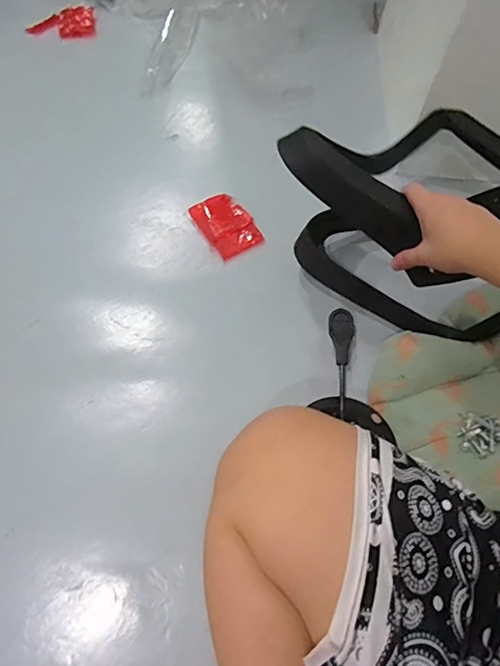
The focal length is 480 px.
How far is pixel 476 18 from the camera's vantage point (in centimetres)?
56.7

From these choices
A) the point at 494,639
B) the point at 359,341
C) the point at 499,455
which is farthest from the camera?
the point at 359,341

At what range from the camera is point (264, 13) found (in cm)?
93.0

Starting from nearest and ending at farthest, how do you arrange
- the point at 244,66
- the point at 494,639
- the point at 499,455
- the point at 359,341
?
the point at 494,639 → the point at 499,455 → the point at 359,341 → the point at 244,66

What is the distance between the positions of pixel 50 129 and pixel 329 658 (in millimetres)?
960

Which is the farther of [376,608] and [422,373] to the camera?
[422,373]

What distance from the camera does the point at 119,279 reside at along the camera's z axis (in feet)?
3.17

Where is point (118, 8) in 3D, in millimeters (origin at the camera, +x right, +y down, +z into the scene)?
(-262, -646, 950)

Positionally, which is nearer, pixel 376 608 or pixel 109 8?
pixel 376 608

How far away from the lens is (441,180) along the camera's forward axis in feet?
2.60

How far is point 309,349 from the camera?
63.4 cm

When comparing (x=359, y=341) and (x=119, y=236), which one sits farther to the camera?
(x=119, y=236)

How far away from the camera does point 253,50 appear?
903 mm

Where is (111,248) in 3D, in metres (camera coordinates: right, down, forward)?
(-0.281, -0.172, 0.970)

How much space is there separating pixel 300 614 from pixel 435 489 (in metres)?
0.14

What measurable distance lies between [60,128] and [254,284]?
560 mm

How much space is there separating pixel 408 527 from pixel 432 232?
0.28m

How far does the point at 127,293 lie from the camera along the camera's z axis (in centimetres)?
97.1

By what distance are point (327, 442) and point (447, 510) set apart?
0.347ft

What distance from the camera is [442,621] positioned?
32.5cm

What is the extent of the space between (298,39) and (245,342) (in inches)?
25.57

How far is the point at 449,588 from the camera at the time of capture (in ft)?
1.10

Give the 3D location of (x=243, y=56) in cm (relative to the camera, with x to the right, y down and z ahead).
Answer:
(-1.2, -52.1, 90.0)
